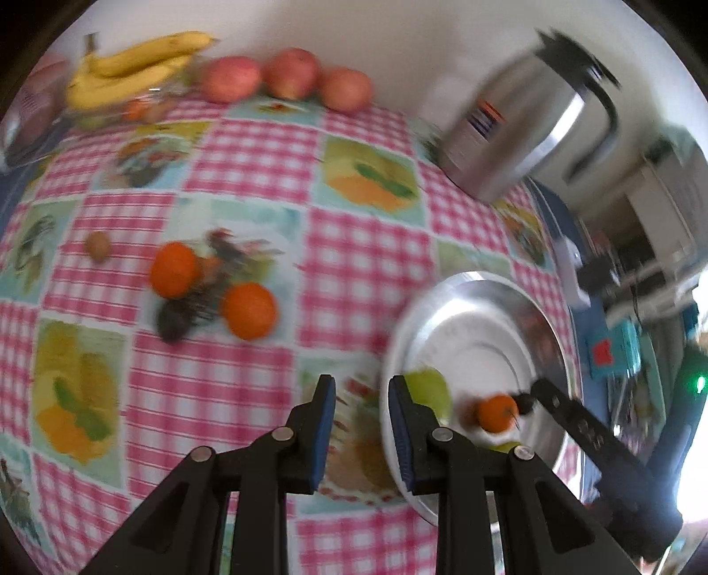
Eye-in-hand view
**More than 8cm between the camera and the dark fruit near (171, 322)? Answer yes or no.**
Yes.

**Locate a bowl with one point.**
(549, 319)

